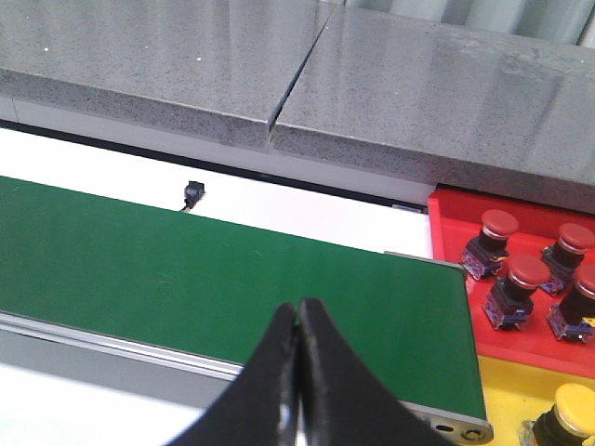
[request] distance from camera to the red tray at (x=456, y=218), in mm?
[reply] Depth: 604 millimeters.
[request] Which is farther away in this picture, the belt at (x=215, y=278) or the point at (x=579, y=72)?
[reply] The point at (x=579, y=72) lies farther out.
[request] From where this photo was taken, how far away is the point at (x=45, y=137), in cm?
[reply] Approximately 65.3 centimeters.
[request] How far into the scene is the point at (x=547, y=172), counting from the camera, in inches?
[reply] Close to 21.4 inches.
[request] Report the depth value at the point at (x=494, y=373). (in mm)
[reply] About 410 millimeters.
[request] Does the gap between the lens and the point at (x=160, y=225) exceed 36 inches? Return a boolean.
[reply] False
